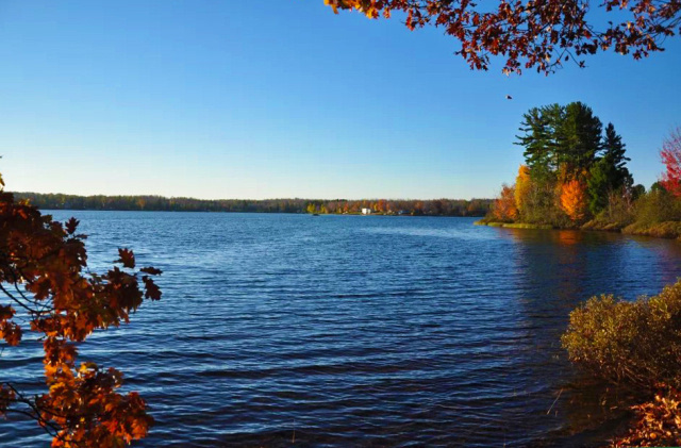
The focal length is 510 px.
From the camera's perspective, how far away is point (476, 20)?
24.6 ft

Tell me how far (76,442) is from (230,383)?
24.1ft

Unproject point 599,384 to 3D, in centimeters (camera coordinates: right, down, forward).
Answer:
(553, 343, 1093)

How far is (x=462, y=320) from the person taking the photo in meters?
17.8

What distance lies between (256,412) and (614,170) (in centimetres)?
8396

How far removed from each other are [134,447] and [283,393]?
314cm

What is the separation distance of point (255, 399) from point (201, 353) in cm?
373

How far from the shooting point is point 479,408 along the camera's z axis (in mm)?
9797

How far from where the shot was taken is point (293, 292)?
24.0 metres

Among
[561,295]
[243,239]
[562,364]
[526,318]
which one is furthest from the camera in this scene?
[243,239]

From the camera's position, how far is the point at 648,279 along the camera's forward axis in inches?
1086

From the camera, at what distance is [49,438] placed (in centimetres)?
840

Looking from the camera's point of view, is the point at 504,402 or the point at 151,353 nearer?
the point at 504,402

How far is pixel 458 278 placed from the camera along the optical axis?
96.4ft

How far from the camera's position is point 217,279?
2817 centimetres

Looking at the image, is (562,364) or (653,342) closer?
(653,342)

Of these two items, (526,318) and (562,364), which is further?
(526,318)

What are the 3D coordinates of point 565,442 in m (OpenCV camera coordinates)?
(3.63, 3.52, 8.25)

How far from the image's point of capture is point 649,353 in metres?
9.77

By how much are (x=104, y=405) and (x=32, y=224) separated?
1.58 m

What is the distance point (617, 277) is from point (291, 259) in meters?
23.0

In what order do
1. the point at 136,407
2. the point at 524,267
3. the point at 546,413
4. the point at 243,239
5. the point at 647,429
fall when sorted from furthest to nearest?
the point at 243,239 → the point at 524,267 → the point at 546,413 → the point at 647,429 → the point at 136,407

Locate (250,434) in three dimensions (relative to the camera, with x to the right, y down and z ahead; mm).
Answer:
(-1514, 3548, 8617)
